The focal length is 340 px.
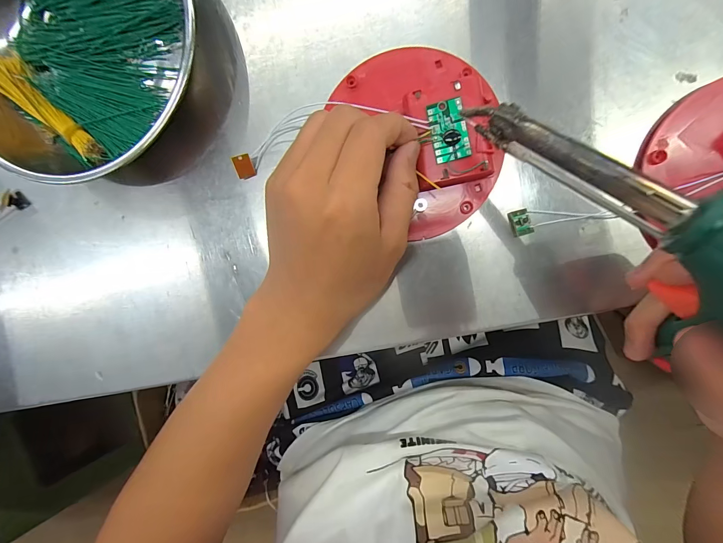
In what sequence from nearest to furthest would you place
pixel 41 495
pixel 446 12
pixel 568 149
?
pixel 568 149 < pixel 446 12 < pixel 41 495

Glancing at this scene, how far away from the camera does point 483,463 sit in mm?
275

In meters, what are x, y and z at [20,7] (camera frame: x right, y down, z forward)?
(-0.254, -0.197, 0.251)

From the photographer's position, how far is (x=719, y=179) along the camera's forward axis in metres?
0.19

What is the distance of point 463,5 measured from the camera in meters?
0.22

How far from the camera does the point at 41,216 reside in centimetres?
27.7

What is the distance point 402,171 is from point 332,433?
275 mm

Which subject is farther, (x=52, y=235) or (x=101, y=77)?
(x=52, y=235)

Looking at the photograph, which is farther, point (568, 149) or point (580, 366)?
point (580, 366)

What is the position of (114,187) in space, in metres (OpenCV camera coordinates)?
(-0.191, -0.065, 0.261)

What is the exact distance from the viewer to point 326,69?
0.23m

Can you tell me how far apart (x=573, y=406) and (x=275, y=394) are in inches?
11.88

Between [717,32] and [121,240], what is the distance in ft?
1.38

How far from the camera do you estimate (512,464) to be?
273 millimetres

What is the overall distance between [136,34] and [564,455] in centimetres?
48.5

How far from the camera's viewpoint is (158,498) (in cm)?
23.4

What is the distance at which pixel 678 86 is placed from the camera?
20.9cm

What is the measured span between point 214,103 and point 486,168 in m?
0.23

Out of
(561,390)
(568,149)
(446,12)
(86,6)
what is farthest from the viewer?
(561,390)

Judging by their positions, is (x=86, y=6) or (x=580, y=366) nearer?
(x=86, y=6)

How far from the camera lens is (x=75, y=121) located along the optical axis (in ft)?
0.81

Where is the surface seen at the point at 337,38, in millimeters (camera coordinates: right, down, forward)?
(-17, -159, 231)

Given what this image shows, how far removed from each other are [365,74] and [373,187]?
10.8 centimetres
